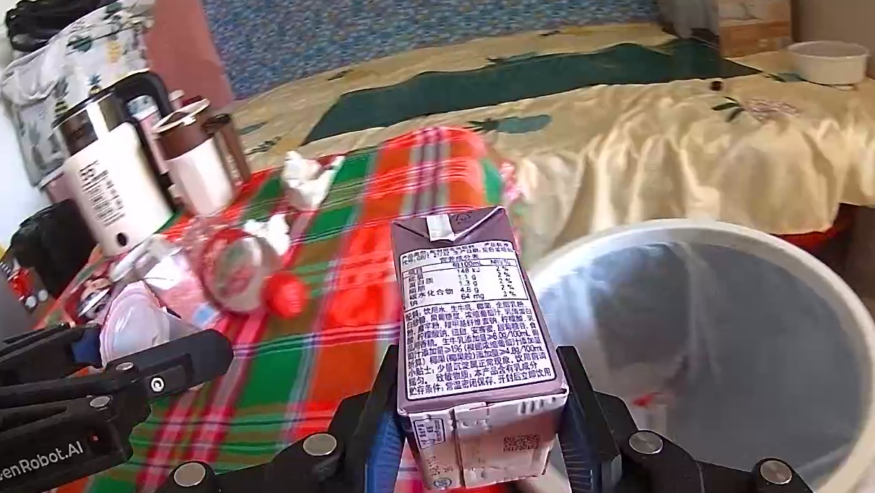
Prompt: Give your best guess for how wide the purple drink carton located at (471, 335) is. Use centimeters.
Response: approximately 3.5 cm

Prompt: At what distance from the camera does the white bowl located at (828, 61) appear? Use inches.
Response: approximately 28.4 in

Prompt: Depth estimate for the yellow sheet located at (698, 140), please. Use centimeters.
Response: approximately 60.6 cm

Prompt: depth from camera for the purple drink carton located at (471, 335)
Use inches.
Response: approximately 4.1 in

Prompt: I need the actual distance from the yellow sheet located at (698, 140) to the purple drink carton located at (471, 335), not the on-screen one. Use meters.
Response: approximately 0.634 m

